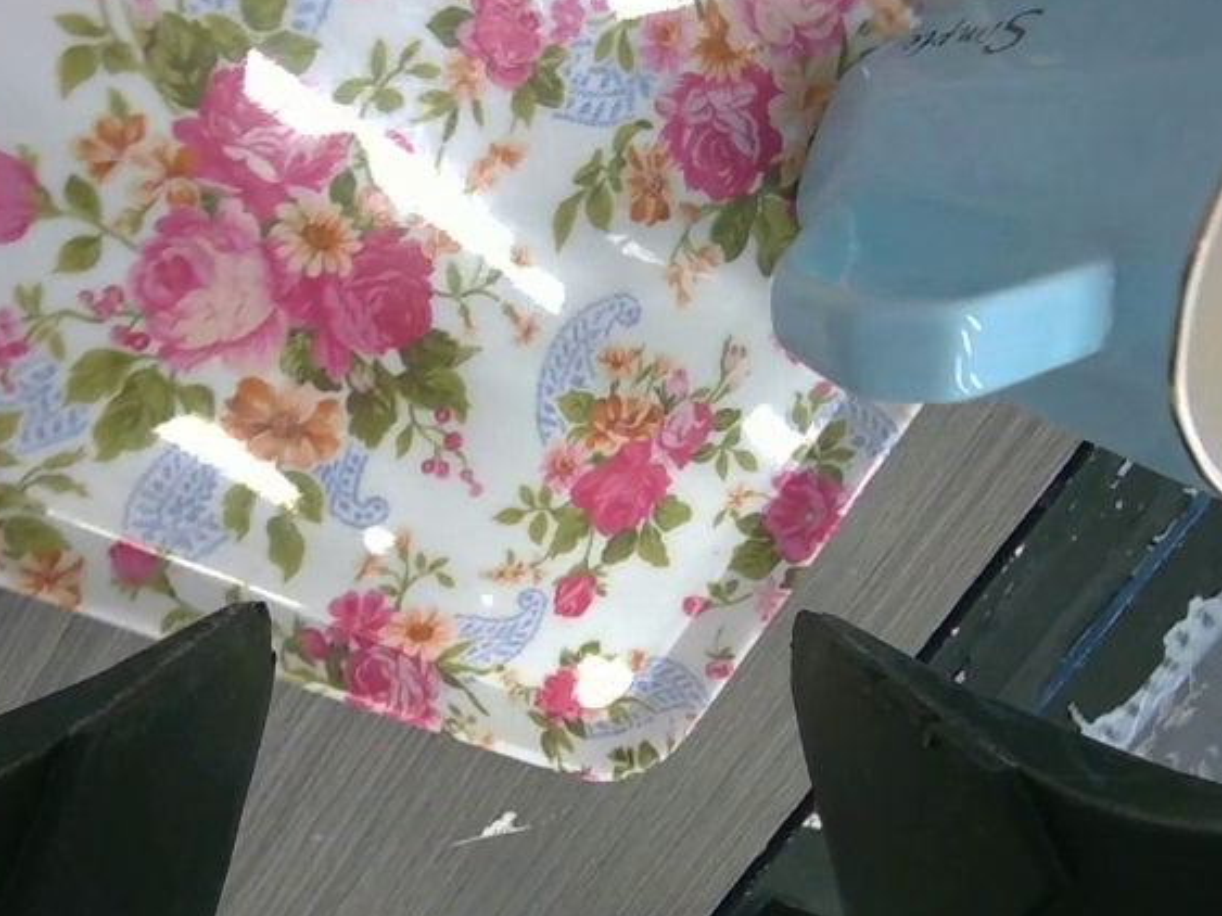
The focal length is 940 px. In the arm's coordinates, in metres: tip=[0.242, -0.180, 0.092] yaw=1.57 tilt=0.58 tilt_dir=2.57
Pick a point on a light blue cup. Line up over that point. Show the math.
Light blue cup: at (1129, 242)
Spot straight below the gripper: (421, 469)
Error right in the image: about 0.080 m
Error up in the image: about 0.059 m
Image right, in the arm's axes = (cos(yaw), sin(yaw)) = (cos(1.57), sin(1.57)) = (0.001, 1.000)
Image up, in the arm's axes = (-sin(yaw), cos(yaw)) = (-1.000, 0.001)
Move = error right * image right + error up * image up = 0.080 * (0.001, 1.000) + 0.059 * (-1.000, 0.001) = (-0.059, 0.080) m
Goal = tip + move = (0.242, -0.180) + (-0.059, 0.080) = (0.183, -0.100) m
Length of the move = sqrt((-0.059)^2 + 0.080^2) = 0.099 m
Lined up already (within 0.02 m)? 0.099 >= 0.02, so no
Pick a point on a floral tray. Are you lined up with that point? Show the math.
Floral tray: at (183, 300)
Spot straight below the gripper: (421, 469)
Error right in the image: about -0.046 m
Error up in the image: about 0.041 m
Image right, in the arm's axes = (cos(yaw), sin(yaw)) = (cos(1.57), sin(1.57)) = (0.001, 1.000)
Image up, in the arm's axes = (-sin(yaw), cos(yaw)) = (-1.000, 0.001)
Move = error right * image right + error up * image up = -0.046 * (0.001, 1.000) + 0.041 * (-1.000, 0.001) = (-0.041, -0.046) m
Goal = tip + move = (0.242, -0.180) + (-0.041, -0.046) = (0.201, -0.226) m
Length of the move = sqrt((-0.041)^2 + (-0.046)^2) = 0.062 m
Lined up (within 0.02 m)? 0.062 >= 0.02, so no
